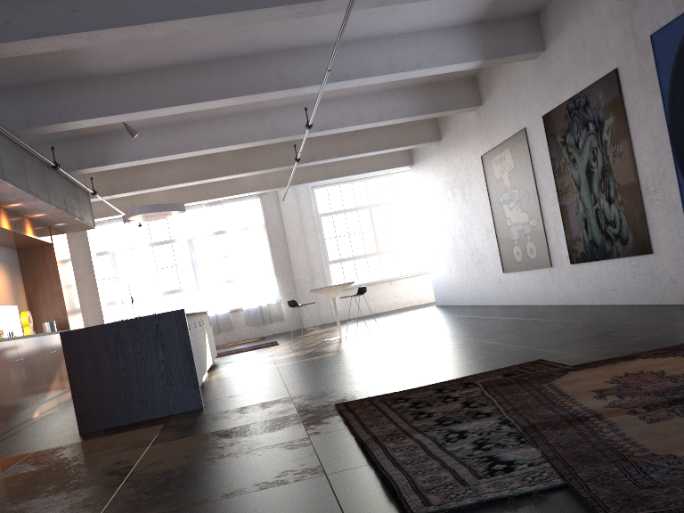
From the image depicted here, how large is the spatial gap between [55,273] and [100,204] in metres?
5.77

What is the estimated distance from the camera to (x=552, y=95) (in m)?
10.6

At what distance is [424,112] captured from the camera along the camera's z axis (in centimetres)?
1333

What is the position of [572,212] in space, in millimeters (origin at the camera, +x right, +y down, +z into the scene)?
(3121, -598, 10588)

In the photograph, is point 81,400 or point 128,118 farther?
point 128,118

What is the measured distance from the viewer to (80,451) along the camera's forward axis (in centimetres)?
624

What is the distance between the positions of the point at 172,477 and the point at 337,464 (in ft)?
3.55

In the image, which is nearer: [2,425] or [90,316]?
[2,425]

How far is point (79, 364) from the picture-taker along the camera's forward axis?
7385 mm

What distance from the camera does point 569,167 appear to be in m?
10.4

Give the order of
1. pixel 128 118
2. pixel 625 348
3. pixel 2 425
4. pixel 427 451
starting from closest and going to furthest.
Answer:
pixel 427 451 < pixel 625 348 < pixel 2 425 < pixel 128 118

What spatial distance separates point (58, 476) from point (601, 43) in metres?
7.28

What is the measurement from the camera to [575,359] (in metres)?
5.85

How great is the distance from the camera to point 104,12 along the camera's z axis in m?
7.05

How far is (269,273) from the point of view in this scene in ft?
69.7

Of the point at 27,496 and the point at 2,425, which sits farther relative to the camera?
the point at 2,425

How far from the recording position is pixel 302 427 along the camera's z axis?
5.23 metres

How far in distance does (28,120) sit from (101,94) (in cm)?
92

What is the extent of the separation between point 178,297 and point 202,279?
0.80 meters

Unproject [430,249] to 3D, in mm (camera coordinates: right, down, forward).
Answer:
(2137, -159, 18941)

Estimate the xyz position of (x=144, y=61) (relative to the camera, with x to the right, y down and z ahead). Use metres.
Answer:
(-2.34, -2.32, 9.61)

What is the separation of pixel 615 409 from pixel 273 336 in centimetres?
1668

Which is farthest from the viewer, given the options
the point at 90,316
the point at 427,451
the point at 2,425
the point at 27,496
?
the point at 90,316
